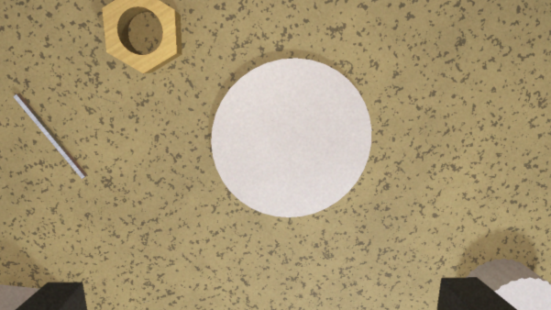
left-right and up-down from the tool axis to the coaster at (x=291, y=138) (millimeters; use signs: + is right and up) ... (17, 26)
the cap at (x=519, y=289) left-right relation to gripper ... right
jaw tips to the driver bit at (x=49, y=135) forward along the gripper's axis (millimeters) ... 102
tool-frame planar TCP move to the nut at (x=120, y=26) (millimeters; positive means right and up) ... (-65, 80)
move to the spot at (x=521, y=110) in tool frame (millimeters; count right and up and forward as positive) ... (145, 39, 117)
